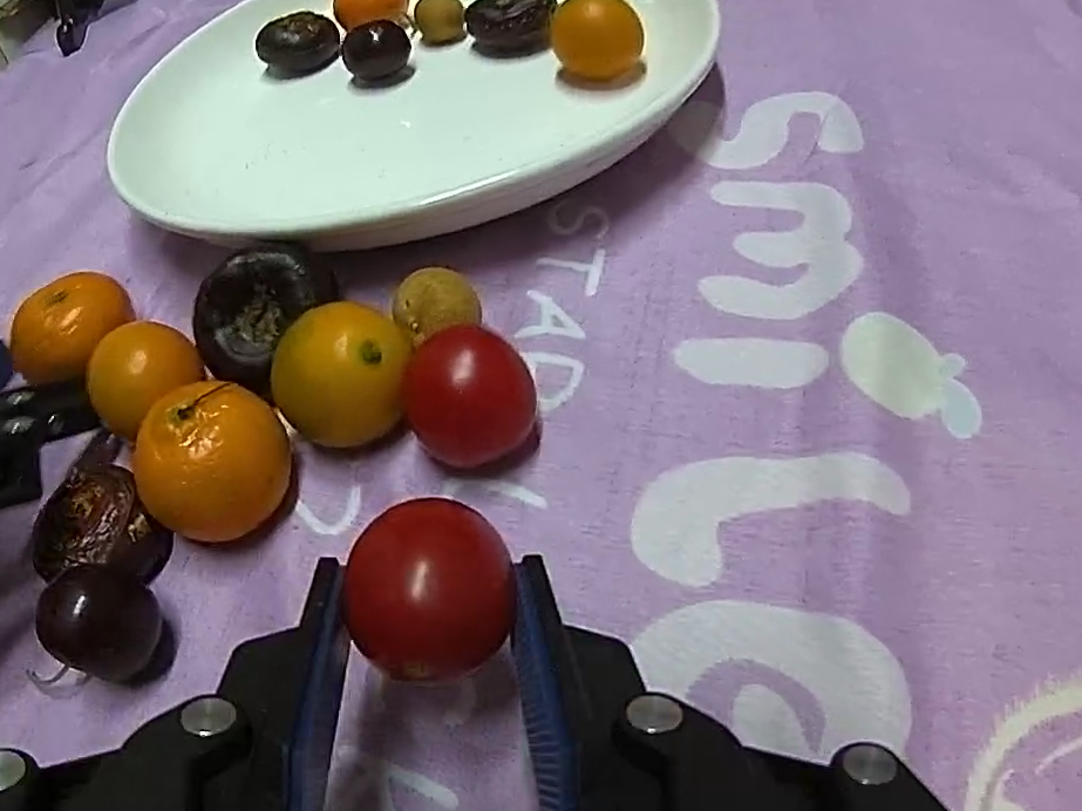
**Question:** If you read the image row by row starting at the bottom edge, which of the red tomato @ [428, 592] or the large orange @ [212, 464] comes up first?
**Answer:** The red tomato.

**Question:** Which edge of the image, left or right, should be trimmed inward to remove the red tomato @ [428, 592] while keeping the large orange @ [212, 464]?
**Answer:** Right.

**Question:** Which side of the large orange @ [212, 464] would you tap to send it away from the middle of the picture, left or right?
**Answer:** Right.

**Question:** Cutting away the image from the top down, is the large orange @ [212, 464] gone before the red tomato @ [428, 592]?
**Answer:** Yes.

